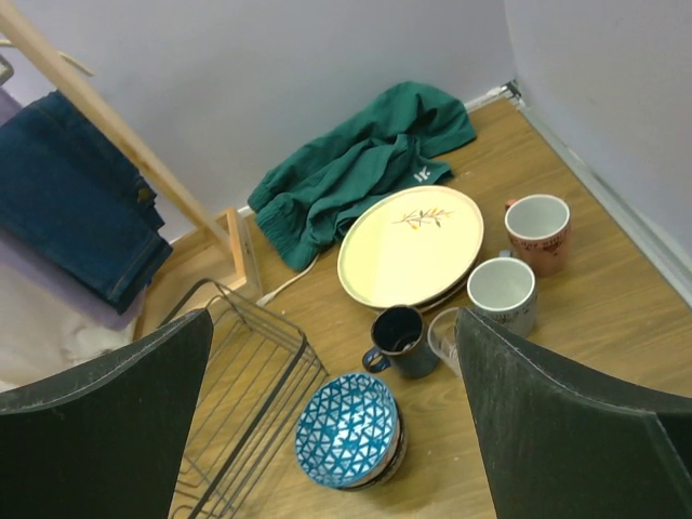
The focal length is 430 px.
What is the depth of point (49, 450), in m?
0.070
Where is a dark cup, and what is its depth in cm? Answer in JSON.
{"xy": [400, 337], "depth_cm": 50.2}
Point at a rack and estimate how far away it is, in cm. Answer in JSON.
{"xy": [265, 370], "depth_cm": 62.6}
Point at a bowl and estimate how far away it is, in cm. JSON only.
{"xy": [347, 429], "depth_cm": 47.7}
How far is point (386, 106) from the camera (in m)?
0.715
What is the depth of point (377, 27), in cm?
71.1
